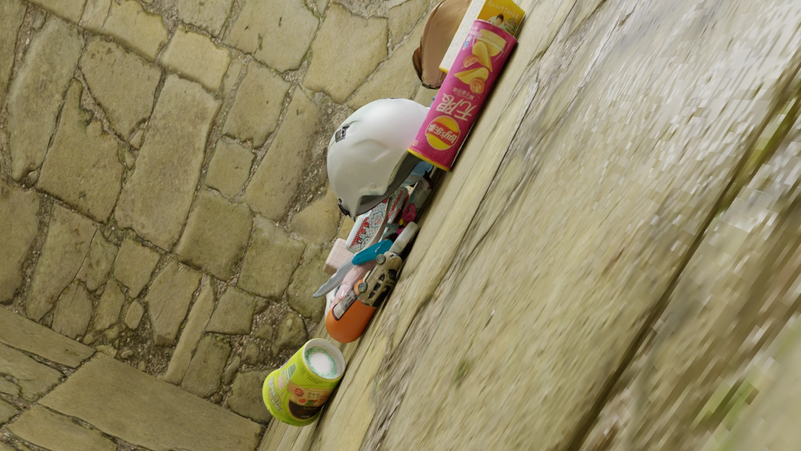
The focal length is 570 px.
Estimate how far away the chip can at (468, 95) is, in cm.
83.8
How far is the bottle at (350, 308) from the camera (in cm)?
92.3
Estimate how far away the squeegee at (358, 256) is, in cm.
112.3
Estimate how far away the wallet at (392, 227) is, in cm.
109.4
